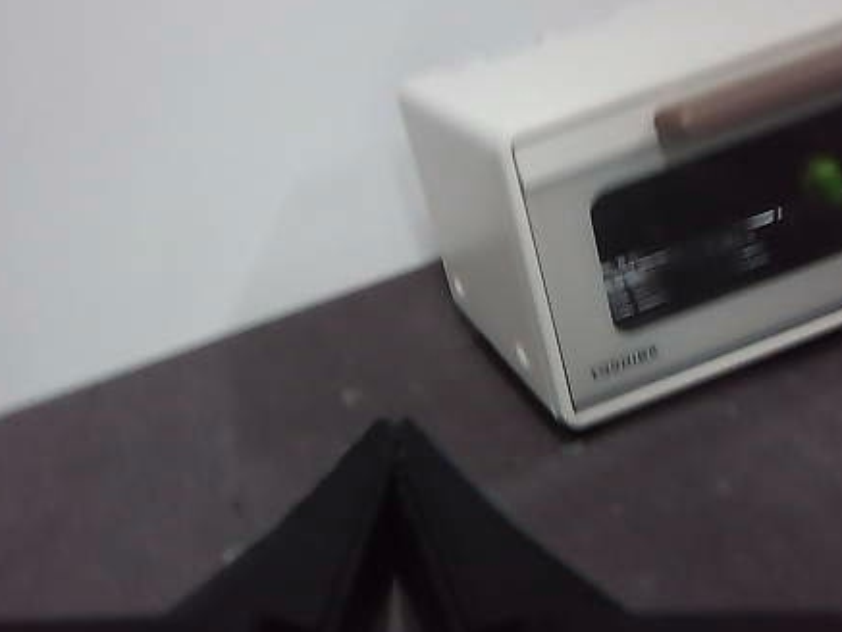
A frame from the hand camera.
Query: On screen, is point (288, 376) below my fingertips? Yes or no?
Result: No.
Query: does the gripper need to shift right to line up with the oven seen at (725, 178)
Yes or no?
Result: yes
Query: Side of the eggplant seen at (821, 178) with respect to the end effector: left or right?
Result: The eggplant seen at (821, 178)? right.
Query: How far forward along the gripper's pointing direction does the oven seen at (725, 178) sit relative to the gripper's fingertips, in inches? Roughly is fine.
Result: 14in ahead.
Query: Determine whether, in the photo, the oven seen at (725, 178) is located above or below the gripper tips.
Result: In the photo, the oven seen at (725, 178) is above the gripper tips.
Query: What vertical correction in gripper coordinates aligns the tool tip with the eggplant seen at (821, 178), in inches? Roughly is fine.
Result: Go 2in down.
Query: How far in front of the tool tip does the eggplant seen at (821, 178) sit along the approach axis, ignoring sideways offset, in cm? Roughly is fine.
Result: Roughly 37cm.
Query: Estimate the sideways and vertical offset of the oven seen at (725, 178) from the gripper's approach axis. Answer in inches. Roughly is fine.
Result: It's 7in right and 2in down.
